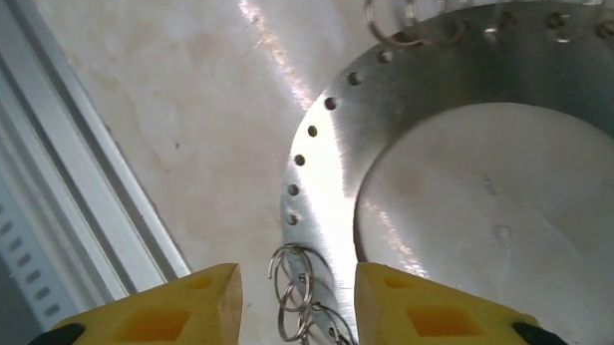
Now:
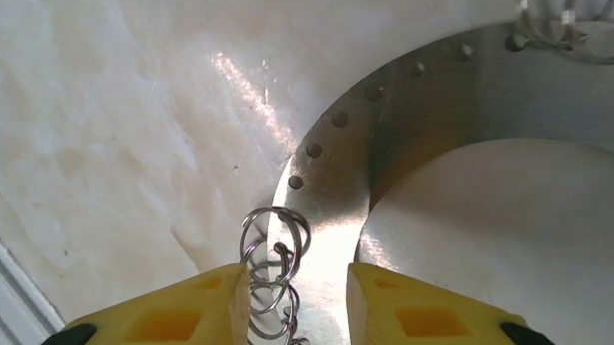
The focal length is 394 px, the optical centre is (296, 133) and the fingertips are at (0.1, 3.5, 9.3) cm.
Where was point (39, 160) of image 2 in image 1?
[168, 45]
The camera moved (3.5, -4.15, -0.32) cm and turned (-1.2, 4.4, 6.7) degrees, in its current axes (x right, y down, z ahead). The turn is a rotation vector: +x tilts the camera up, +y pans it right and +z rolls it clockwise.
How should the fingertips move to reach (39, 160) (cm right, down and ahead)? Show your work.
In image 1: (168, 45)
Lens distortion: small
Corrected for the turn = (168, 45) rotated by (1.2, -4.4, -6.7) degrees = (123, 51)
Shift in y = 51 - 160 = -109 px
Pixels from centre = 51 - 133 = -82 px
Depth = (focal length × move down - pixels from centre × move ahead) / shift = (394 × (-4.15) - (-82) × (-0.32)) / (-109) = (-1635.1 - 26.24) / (-109) = -1661.34 / (-109) = 15.2 cm
Right of the camera = (x - centre x) × depth / focal length = (39 - 296) × 15.2 / 394 = -9.9 cm
Down from the camera = (y - centre y) × depth / focal length = (160 - 133) × 15.2 / 394 = 1.0 cm
Offset = (right, down, depth) - fingertips = (-9.9, 1.0, 15.2) - (0.1, 3.5, 9.3) = (-10.0, -2.5, 5.9) cm
Between the fingers? no
